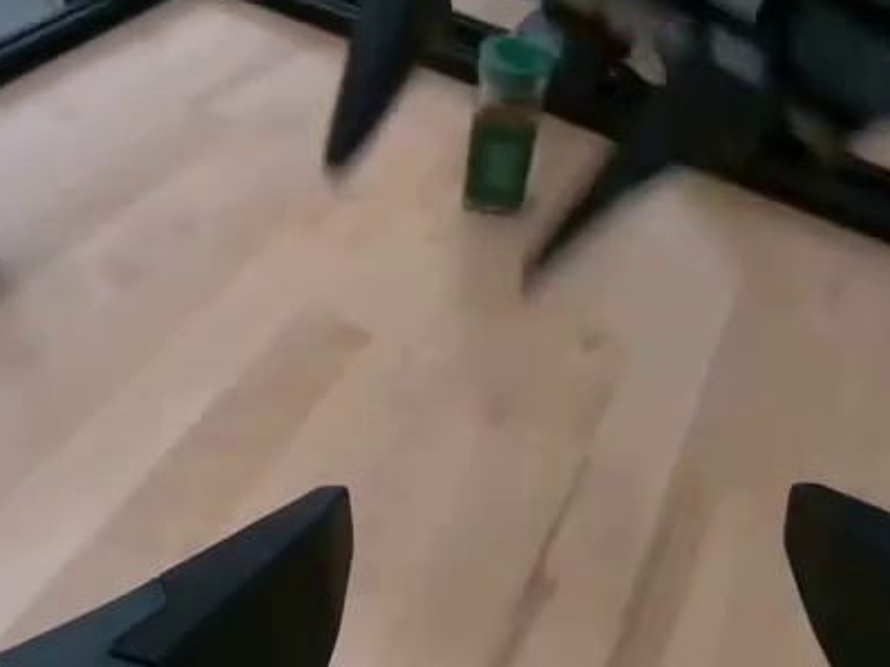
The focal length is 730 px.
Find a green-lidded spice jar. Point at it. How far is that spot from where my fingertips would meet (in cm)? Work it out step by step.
Where the fingertips would meet: at (560, 524), depth: about 11.0 cm
Green-lidded spice jar: at (515, 61), depth: about 44.1 cm
Forward = object depth - fingertip depth = 44.1 - 11.0 = 33.1 cm
Right of the fingertips: about 0.3 cm
Down from the fingertips: about -22.4 cm
Straight-line distance = sqrt(forward^2 + right^2 + down^2) = sqrt(33.1^2 + 0.3^2 + (-22.4)^2) = 40.0 cm
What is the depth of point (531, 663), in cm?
32.1
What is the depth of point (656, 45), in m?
0.21
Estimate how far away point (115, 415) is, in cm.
36.9
